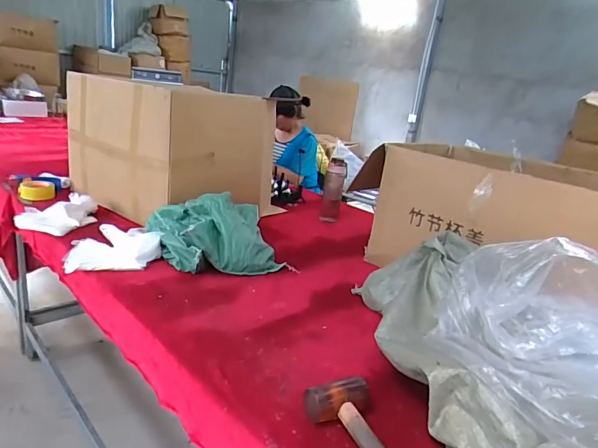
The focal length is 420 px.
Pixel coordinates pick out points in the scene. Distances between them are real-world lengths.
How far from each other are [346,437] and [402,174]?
31.27 inches

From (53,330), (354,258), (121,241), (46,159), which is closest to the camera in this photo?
(121,241)

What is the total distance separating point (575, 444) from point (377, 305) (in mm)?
495

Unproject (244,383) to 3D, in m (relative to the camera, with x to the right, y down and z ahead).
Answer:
(-0.096, 0.281, 0.743)

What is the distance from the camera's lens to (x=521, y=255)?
2.456 feet

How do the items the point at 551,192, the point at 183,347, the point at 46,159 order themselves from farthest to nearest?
the point at 46,159 > the point at 551,192 > the point at 183,347

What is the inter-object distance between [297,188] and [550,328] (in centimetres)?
144.0

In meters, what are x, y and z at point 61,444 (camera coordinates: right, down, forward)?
(-0.816, 0.759, 1.450)

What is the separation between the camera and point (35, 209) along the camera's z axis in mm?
1329

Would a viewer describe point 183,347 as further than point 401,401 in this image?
Yes

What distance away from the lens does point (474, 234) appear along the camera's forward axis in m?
1.11

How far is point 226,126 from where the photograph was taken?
1377 mm

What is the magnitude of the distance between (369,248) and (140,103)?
2.820 ft

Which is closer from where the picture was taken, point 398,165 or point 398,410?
point 398,410

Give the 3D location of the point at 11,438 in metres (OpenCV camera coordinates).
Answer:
(-1.002, 0.747, 1.470)

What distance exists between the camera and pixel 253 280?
116.2 centimetres

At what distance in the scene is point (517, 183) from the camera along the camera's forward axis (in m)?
1.04

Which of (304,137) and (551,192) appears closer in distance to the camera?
(551,192)

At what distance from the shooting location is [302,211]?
1.89 metres

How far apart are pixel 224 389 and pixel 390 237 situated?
0.75m

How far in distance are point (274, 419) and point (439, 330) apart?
347 millimetres

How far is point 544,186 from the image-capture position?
3.243 feet

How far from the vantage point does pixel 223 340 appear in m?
0.87
